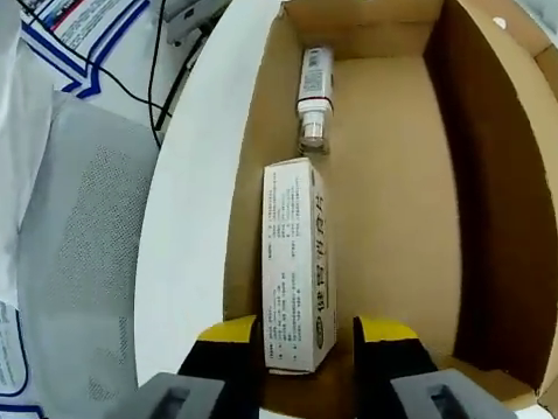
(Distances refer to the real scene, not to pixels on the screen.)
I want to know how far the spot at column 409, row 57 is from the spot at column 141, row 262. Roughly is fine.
15 inches
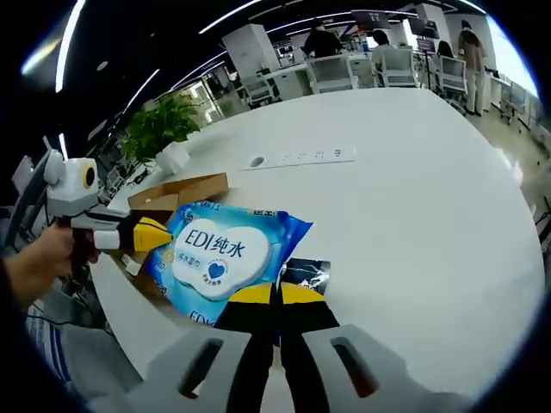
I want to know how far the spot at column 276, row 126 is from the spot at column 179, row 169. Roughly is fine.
18 inches
